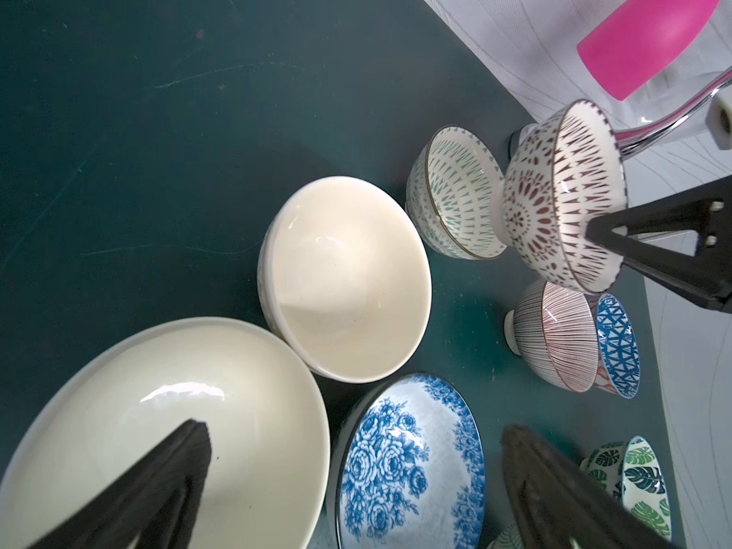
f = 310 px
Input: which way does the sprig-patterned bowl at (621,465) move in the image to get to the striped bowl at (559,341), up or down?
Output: up
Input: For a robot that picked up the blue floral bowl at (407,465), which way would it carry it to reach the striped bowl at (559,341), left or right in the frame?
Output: right
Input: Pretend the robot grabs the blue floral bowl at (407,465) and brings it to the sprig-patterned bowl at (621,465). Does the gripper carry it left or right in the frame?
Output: right
